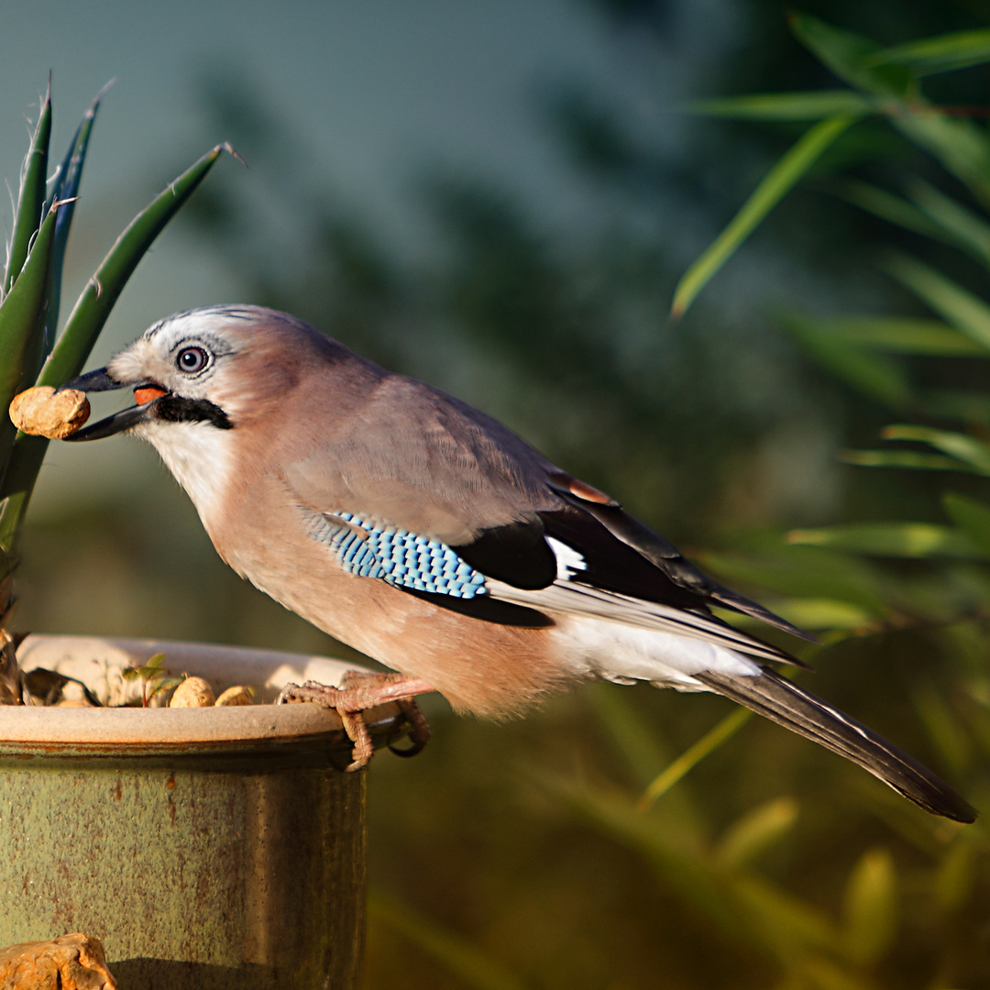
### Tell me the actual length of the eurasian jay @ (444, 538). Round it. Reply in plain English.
The maximum extent of the eurasian jay @ (444, 538) is roughly 32 centimeters.

